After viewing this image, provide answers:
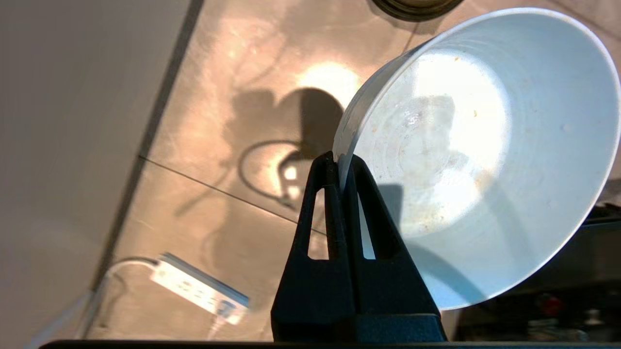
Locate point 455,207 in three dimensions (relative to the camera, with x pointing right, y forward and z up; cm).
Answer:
(8.9, 19.1, -1.7)

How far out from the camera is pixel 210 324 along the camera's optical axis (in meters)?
0.713

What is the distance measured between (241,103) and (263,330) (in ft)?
1.679

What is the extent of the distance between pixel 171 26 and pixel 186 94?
16.4 cm

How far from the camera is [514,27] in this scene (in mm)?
116

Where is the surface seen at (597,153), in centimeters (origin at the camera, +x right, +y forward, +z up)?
(13.2, 14.3, 1.2)

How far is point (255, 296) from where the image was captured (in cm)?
70.7

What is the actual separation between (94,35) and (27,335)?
1.360ft

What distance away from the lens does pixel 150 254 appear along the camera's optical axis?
666 mm

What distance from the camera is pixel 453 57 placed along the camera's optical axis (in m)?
0.149

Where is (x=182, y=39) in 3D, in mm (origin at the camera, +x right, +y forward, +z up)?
(-230, 571, 252)

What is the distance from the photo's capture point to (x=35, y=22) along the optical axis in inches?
9.61

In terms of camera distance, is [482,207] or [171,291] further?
[171,291]

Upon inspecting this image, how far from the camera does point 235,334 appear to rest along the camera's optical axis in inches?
28.24

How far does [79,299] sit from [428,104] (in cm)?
62.2

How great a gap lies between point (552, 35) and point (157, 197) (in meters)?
0.661

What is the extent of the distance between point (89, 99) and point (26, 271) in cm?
21.5

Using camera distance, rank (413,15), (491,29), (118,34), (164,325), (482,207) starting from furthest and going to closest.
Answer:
(164,325), (413,15), (118,34), (482,207), (491,29)

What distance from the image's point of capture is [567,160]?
0.155 m

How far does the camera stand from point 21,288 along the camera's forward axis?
1.220 ft

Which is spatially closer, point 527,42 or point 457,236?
point 527,42

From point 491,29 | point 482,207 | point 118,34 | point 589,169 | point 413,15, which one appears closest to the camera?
point 491,29

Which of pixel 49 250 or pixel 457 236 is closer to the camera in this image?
pixel 457 236
